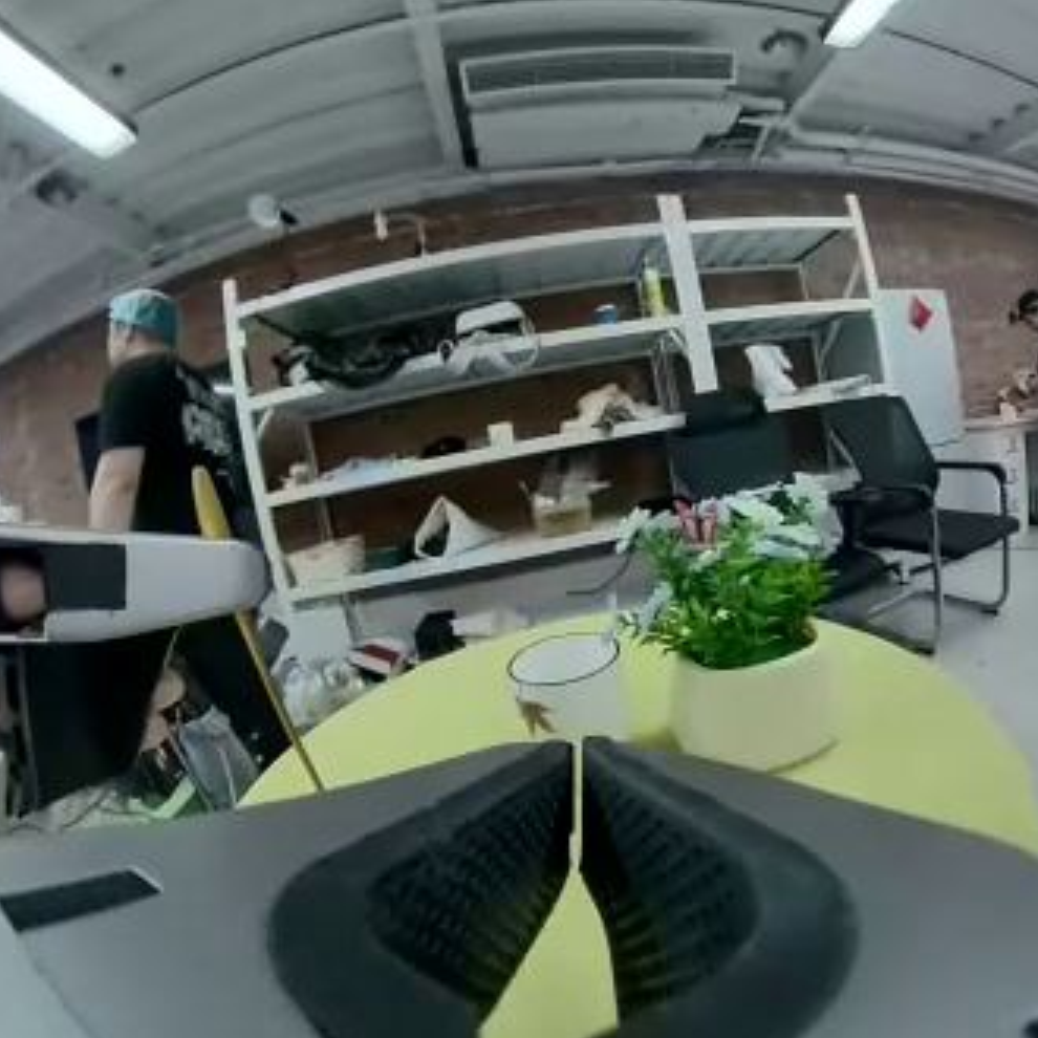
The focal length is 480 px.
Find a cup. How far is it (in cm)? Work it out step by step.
Pixel: (583, 703)
Edges: (514, 696), (620, 682)
Apparent size = sqrt((620 - 514)^2 + (696 - 682)^2) = 107 px
Real size ≈ 7.6 cm
Depth = focal length * real size / apparent size = 480 * 7.6 / 107 = 34.1 cm
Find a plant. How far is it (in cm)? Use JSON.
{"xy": [743, 580], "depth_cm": 31.8}
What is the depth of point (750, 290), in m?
2.793
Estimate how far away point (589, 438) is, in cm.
210.3
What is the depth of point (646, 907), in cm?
9.2
